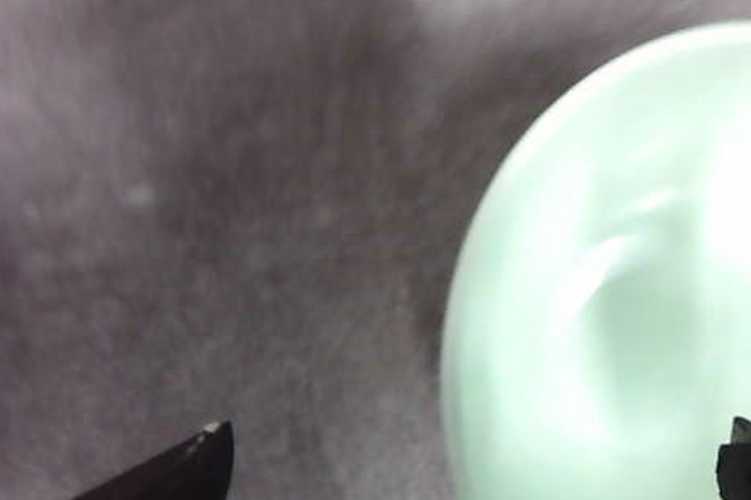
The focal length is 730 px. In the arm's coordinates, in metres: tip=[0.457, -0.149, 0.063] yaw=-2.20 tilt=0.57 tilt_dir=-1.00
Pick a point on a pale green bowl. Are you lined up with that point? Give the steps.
Pale green bowl: at (711, 344)
Where the gripper would land: (473, 445)
Offset right in the image ~ 0.076 m
Offset up in the image ~ 0.025 m
Image right, in the arm's axes = (cos(yaw), sin(yaw)) = (cos(-2.20), sin(-2.20)) = (-0.589, -0.808)
Image up, in the arm's axes = (-sin(yaw), cos(yaw)) = (0.808, -0.589)
Move = offset right * image right + offset up * image up = 0.076 * (-0.589, -0.808) + 0.025 * (0.808, -0.589) = (-0.025, -0.076) m
New position = tip + move = (0.457, -0.149) + (-0.025, -0.076) = (0.432, -0.225) m
Length of the move = sqrt((-0.025)**2 + (-0.076)**2) = 0.080 m
Lined up (within 0.02 m)? 0.080 >= 0.02, so no
